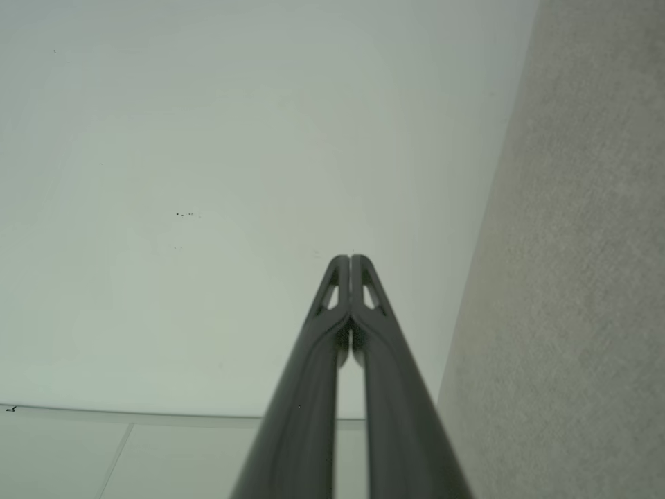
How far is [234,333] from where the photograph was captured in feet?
2.458

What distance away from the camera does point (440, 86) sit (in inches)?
19.40

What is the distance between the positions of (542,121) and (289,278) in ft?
1.685

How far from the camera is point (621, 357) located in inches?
6.44

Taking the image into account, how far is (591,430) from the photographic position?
18.5 centimetres

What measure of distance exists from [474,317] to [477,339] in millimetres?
25

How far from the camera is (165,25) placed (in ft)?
1.577

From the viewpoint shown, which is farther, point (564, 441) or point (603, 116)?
point (564, 441)

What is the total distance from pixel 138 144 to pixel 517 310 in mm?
603

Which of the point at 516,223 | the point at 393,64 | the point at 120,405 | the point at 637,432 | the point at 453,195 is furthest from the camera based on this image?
the point at 120,405

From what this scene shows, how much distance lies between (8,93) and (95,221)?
23.7 centimetres

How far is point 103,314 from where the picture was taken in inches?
29.52

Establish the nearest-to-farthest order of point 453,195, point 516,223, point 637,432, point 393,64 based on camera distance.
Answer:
point 637,432
point 516,223
point 393,64
point 453,195

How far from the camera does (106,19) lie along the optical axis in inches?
18.74

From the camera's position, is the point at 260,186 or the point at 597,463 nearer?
the point at 597,463

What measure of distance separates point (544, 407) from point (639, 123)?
193 millimetres

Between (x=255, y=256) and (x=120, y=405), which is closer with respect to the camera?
(x=255, y=256)

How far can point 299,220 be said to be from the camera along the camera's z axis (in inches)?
24.75

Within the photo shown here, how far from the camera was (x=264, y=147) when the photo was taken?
56.8cm

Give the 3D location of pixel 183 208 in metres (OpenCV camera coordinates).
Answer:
(-0.266, -0.073, 0.610)

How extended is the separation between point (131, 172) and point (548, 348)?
641 millimetres

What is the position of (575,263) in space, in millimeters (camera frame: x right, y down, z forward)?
(149, 9, 199)

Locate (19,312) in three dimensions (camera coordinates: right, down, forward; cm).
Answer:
(-70.8, 14.3, 76.3)
